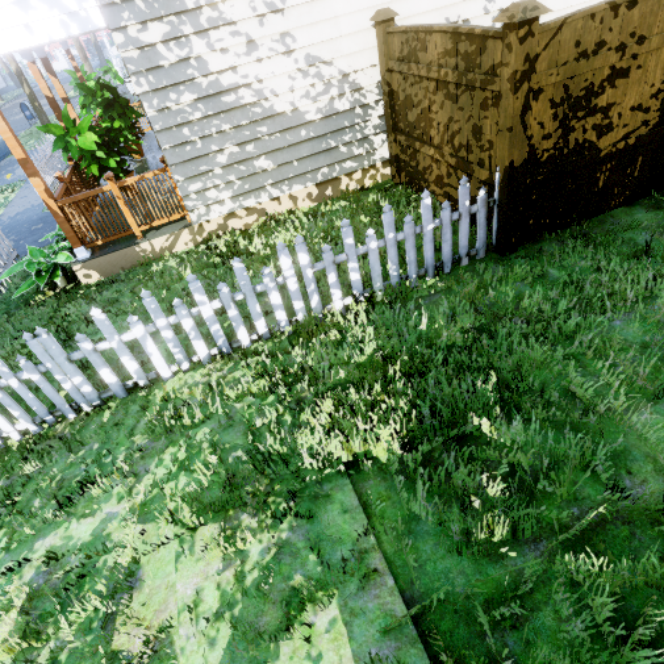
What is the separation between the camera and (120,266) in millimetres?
6663

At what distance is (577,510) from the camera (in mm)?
3011

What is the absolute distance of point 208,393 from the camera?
4.34 meters

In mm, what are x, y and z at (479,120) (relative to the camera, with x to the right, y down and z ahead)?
(1669, -2419, 4672)

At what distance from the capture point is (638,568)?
2.61 metres

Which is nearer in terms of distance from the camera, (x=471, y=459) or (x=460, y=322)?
(x=471, y=459)

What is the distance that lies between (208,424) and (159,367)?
3.08 ft

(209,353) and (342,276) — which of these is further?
(342,276)

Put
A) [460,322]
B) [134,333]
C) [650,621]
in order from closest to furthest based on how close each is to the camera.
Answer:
1. [650,621]
2. [134,333]
3. [460,322]

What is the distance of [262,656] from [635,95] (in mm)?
6111

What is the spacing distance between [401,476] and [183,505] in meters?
1.69

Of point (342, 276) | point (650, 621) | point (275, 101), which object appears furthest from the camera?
point (275, 101)

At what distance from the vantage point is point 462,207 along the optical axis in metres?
4.64

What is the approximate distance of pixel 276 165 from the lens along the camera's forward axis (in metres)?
6.55

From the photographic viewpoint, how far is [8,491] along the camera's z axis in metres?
3.96

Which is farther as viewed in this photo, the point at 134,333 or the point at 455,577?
the point at 134,333

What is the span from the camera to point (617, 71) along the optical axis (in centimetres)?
423

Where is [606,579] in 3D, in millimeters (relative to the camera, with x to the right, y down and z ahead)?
(1618, 1447, 2682)

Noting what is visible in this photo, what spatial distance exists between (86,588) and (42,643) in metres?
0.36

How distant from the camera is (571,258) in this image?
16.0ft

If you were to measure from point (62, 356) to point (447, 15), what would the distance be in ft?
23.1

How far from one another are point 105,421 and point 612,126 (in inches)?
249

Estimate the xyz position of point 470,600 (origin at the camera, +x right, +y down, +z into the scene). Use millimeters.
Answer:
(833, 1620, 2741)
